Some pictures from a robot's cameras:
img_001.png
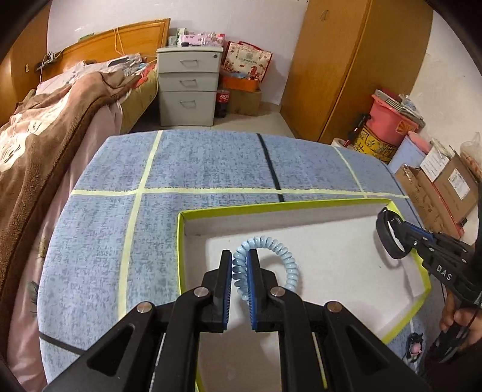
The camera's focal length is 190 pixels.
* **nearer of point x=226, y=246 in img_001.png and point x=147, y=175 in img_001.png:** point x=226, y=246 in img_001.png
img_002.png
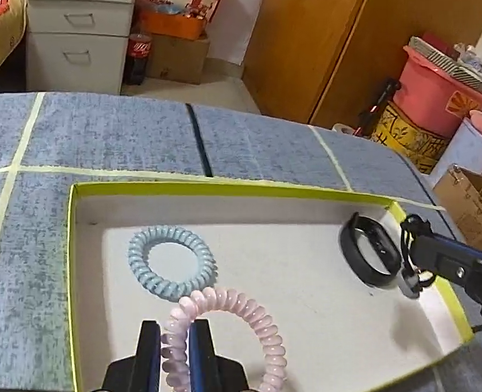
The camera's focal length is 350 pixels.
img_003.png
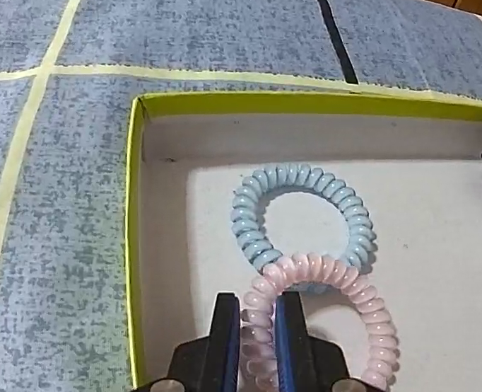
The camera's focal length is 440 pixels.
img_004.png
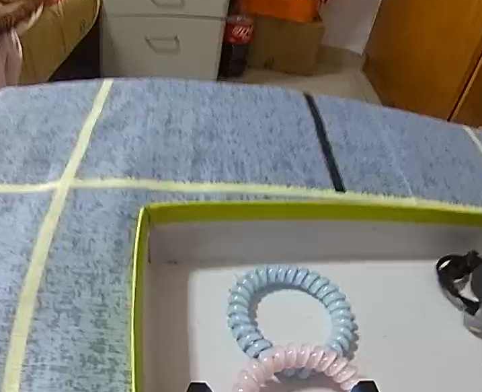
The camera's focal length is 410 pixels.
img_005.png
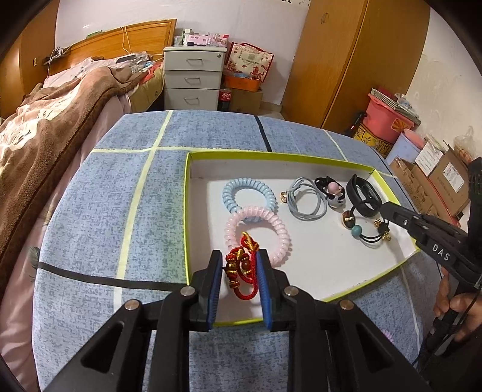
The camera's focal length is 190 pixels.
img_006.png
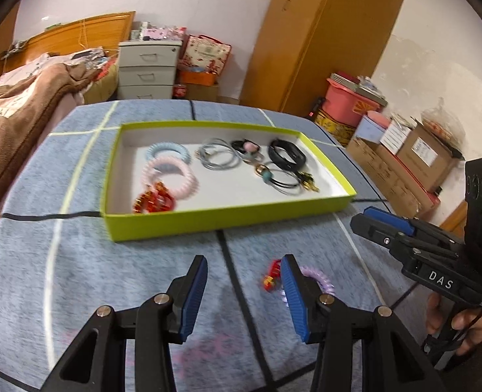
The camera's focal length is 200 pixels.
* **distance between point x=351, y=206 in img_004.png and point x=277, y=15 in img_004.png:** 1.384 m
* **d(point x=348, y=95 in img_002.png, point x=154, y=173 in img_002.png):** 1.003 m
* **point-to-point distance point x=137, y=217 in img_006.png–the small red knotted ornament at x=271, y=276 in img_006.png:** 0.110 m
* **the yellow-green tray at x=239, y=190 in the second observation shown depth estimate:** 0.244 m
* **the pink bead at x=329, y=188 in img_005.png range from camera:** 0.207 m
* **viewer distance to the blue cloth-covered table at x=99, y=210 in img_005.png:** 0.144 m
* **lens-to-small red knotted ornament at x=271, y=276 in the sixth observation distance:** 0.151 m
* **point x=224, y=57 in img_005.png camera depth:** 0.867 m
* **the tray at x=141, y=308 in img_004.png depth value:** 0.135 m
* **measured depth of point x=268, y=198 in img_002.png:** 0.257 m
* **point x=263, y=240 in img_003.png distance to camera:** 0.150 m
